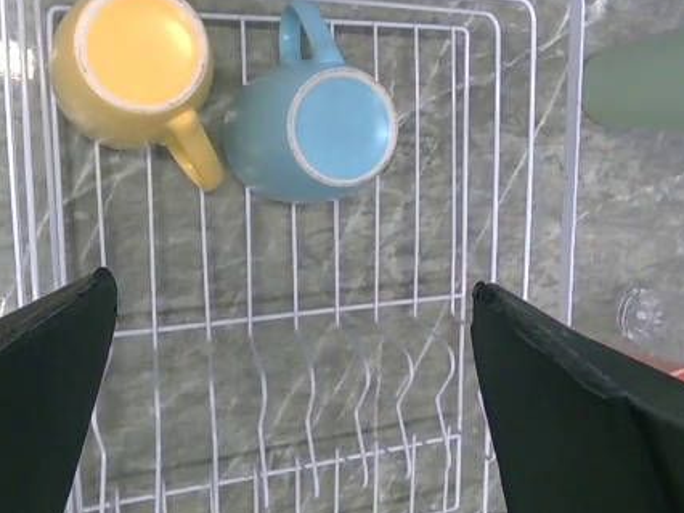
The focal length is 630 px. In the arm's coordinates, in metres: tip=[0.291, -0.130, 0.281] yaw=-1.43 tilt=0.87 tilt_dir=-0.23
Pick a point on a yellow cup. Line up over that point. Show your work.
Yellow cup: at (132, 57)
Where the gripper would land: (143, 210)
Error right in the picture ~ -0.020 m
Error up in the picture ~ 0.075 m
Picture right, in the arm's axes = (cos(yaw), sin(yaw)) = (cos(-1.43), sin(-1.43)) = (0.140, -0.990)
Picture up, in the arm's axes = (-sin(yaw), cos(yaw)) = (0.990, 0.140)
Move = error right * picture right + error up * picture up = -0.020 * (0.140, -0.990) + 0.075 * (0.990, 0.140) = (0.071, 0.030) m
New position = tip + move = (0.291, -0.130) + (0.071, 0.030) = (0.362, -0.100) m
Distance to move = sqrt(0.071**2 + 0.030**2) = 0.077 m
Lined up to begin with (within 0.02 m)? 0.077 >= 0.02, so no
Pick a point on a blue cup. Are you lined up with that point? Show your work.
Blue cup: at (310, 129)
Where the gripper would land: (143, 210)
Error right in the picture ~ 0.061 m
Error up in the picture ~ 0.047 m
Picture right, in the arm's axes = (cos(yaw), sin(yaw)) = (cos(-1.43), sin(-1.43)) = (0.140, -0.990)
Picture up, in the arm's axes = (-sin(yaw), cos(yaw)) = (0.990, 0.140)
Move = error right * picture right + error up * picture up = 0.061 * (0.140, -0.990) + 0.047 * (0.990, 0.140) = (0.055, -0.054) m
New position = tip + move = (0.291, -0.130) + (0.055, -0.054) = (0.346, -0.184) m
Distance to move = sqrt(0.055**2 + (-0.054)**2) = 0.077 m
Lined up (within 0.02 m)? 0.077 >= 0.02, so no
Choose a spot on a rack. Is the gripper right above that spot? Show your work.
Rack: at (289, 443)
Where the gripper would land: (143, 210)
Error right in the picture ~ 0.101 m
Error up in the picture ~ -0.171 m
Picture right, in the arm's axes = (cos(yaw), sin(yaw)) = (cos(-1.43), sin(-1.43)) = (0.140, -0.990)
Picture up, in the arm's axes = (-sin(yaw), cos(yaw)) = (0.990, 0.140)
Move = error right * picture right + error up * picture up = 0.101 * (0.140, -0.990) + (-0.171) * (0.990, 0.140) = (-0.155, -0.124) m
New position = tip + move = (0.291, -0.130) + (-0.155, -0.124) = (0.136, -0.254) m
Distance to move = sqrt((-0.155)**2 + (-0.124)**2) = 0.198 m
Lined up (within 0.02 m)? 0.198 >= 0.02, so no
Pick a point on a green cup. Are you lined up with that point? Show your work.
Green cup: at (681, 73)
Where the gripper would land: (143, 210)
Error right in the picture ~ 0.331 m
Error up in the picture ~ 0.093 m
Picture right, in the arm's axes = (cos(yaw), sin(yaw)) = (cos(-1.43), sin(-1.43)) = (0.140, -0.990)
Picture up, in the arm's axes = (-sin(yaw), cos(yaw)) = (0.990, 0.140)
Move = error right * picture right + error up * picture up = 0.331 * (0.140, -0.990) + 0.093 * (0.990, 0.140) = (0.138, -0.315) m
New position = tip + move = (0.291, -0.130) + (0.138, -0.315) = (0.429, -0.445) m
Distance to move = sqrt(0.138**2 + (-0.315)**2) = 0.344 m
Lined up (within 0.02 m)? 0.344 >= 0.02, so no
